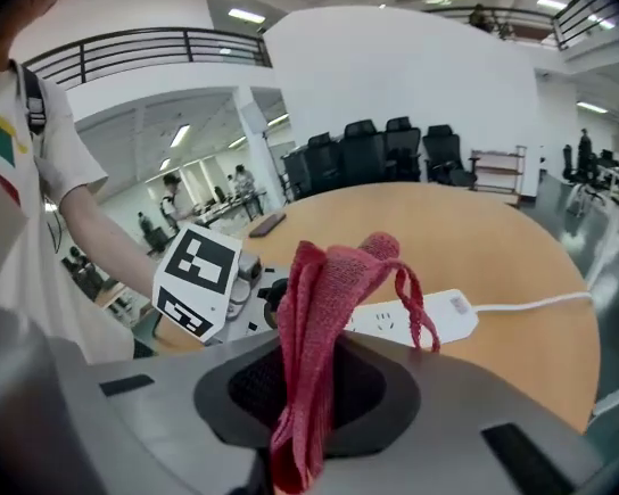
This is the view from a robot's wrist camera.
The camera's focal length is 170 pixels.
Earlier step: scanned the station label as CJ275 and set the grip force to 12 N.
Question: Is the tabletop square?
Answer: No, the tabletop has a rounded edge.

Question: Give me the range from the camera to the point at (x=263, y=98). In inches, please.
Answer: 115.8

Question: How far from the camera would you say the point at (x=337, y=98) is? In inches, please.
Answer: 86.5

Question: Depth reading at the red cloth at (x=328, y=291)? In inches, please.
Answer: 3.3

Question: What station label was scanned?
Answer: The scanned station label was CJ275.

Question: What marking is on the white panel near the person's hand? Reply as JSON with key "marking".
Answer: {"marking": "black and white square fiducial-style patterns"}

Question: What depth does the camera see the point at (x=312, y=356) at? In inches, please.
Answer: 3.0

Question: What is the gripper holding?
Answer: The gripper is holding a reddish-pink cloth with a loop.

